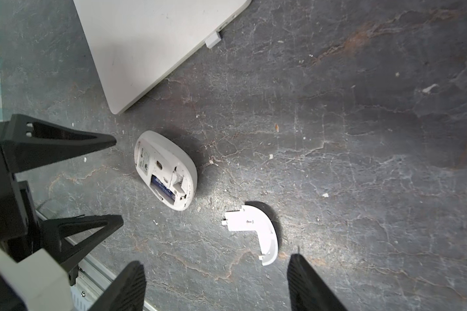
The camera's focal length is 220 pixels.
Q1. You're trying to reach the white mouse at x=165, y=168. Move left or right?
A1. left

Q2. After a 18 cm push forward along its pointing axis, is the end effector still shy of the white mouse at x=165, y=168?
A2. No.

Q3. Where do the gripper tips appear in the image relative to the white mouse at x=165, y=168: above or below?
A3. Below.

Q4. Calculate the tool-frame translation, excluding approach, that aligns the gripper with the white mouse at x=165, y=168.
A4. 5.2 cm to the left; 3.2 cm down.

